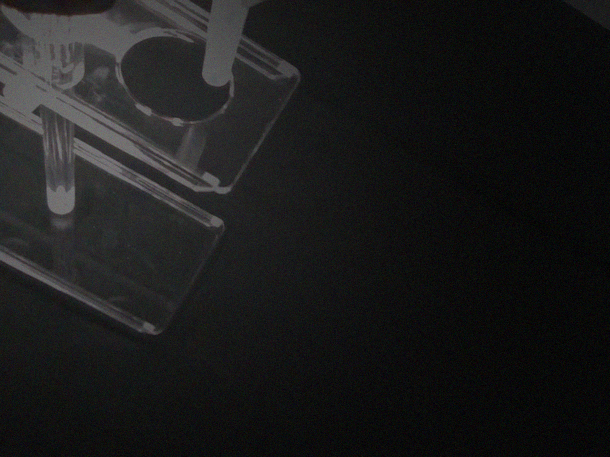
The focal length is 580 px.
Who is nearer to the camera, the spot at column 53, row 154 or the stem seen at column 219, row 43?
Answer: the stem seen at column 219, row 43
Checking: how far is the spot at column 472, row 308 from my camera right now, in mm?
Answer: approx. 472 mm
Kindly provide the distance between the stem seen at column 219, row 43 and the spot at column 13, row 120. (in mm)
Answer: approx. 241 mm
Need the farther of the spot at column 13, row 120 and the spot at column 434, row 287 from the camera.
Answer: the spot at column 434, row 287
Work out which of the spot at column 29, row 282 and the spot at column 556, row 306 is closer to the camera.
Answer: the spot at column 29, row 282
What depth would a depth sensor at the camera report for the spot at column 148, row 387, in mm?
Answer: approx. 362 mm
